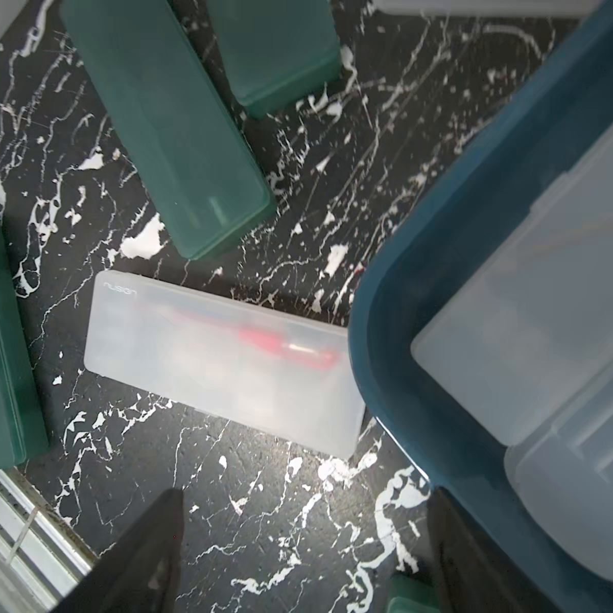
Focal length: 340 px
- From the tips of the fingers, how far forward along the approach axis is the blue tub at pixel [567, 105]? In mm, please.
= 97
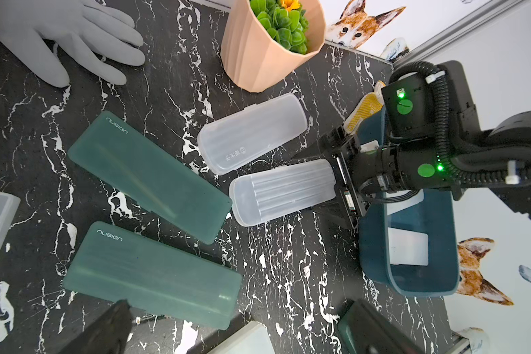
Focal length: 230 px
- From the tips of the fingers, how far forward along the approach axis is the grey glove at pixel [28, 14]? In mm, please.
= 241
